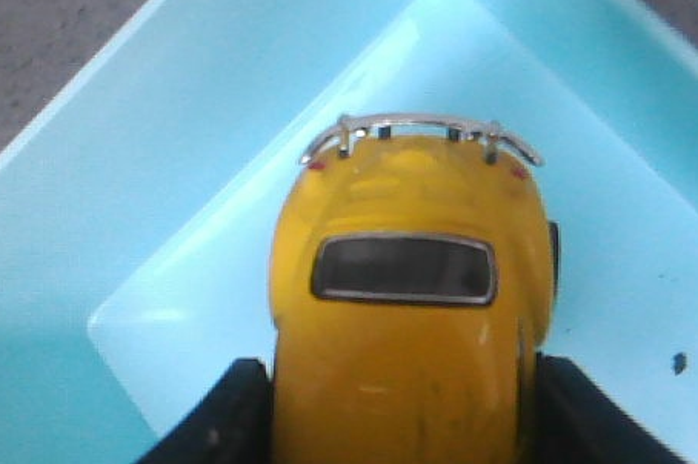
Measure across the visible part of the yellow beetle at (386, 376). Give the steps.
True size ≈ 3.5 cm
Edge pixels: (276, 372), (532, 382)
Size in pixels = √((532 - 276)² + (382 - 372)²) = 256 px
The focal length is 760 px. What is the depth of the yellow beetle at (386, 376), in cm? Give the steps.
Depth = focal length · true size / size in pixels = 760 · 3.5 / 256 = 10.4 cm
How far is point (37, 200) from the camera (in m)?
0.26
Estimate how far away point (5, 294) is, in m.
0.29
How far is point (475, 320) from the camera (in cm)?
9.8
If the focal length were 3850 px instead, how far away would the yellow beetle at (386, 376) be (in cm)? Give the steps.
Depth = focal length · true size / size in pixels = 3850 · 3.5 / 256 = 52.6 cm
